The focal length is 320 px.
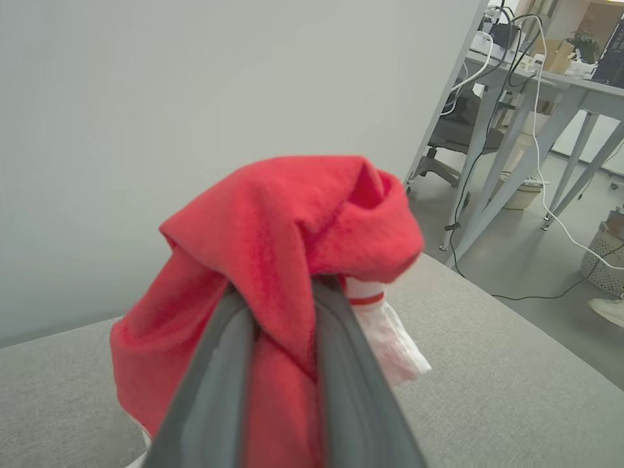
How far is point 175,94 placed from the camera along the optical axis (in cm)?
39.0

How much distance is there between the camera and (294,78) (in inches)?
18.93

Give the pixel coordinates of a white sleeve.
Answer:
(386,338)

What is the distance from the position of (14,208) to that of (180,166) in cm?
21.7

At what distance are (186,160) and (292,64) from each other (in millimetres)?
214

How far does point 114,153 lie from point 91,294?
24.6cm

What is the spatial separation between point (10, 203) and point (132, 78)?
0.219 metres

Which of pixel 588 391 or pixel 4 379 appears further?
pixel 588 391

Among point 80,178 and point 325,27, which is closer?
point 80,178

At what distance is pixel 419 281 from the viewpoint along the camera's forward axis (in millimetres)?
578

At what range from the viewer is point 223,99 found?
17.04 inches

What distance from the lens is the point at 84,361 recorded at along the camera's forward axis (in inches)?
10.74

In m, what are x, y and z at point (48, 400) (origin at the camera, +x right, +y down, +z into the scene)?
(-0.216, 0.139, 0.234)

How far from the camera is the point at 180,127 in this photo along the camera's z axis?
0.417 metres

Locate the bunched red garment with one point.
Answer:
(284,221)

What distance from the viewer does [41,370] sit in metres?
0.252

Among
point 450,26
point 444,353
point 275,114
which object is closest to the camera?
point 444,353

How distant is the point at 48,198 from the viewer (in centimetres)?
36.5

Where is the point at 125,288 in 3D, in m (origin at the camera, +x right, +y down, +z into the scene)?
(-0.317, 0.095, 0.508)

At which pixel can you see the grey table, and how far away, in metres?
(511, 397), 0.412 metres
